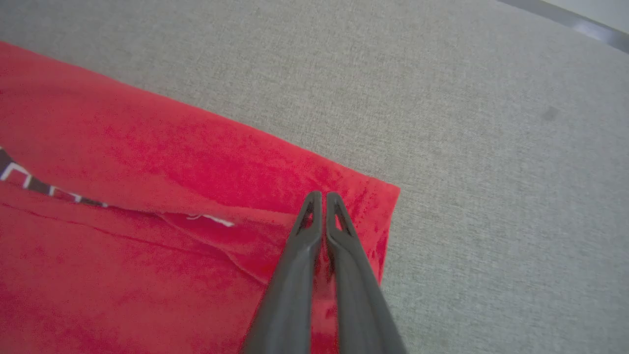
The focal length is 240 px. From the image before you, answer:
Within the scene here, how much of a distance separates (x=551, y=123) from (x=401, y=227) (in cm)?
15.1

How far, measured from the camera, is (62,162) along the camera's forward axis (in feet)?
0.39

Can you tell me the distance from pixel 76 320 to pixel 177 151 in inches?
3.49

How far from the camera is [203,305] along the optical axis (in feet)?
0.36

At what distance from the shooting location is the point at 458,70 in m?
0.18

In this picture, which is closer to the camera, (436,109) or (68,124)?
(68,124)

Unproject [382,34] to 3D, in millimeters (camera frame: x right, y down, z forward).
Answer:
(53, -110, 188)

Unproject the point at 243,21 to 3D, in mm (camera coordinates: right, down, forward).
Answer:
(-52, -113, 176)

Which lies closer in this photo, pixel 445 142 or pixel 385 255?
pixel 385 255

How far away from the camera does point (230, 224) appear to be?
0.382ft

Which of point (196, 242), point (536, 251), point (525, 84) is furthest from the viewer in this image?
point (525, 84)

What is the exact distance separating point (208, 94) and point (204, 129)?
0.03 meters

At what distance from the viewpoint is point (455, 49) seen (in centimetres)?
19.2

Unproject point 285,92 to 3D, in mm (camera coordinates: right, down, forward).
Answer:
(-19, -55, 158)

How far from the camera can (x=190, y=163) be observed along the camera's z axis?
0.13 meters

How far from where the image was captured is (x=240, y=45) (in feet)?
0.55

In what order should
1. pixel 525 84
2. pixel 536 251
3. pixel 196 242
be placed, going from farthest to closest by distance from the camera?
pixel 525 84
pixel 536 251
pixel 196 242

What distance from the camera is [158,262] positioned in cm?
11.4

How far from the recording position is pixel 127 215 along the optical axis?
118 mm

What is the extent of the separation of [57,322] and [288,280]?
122mm

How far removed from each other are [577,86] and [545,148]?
0.09 meters

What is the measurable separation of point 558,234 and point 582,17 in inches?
41.83

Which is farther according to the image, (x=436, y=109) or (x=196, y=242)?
(x=436, y=109)
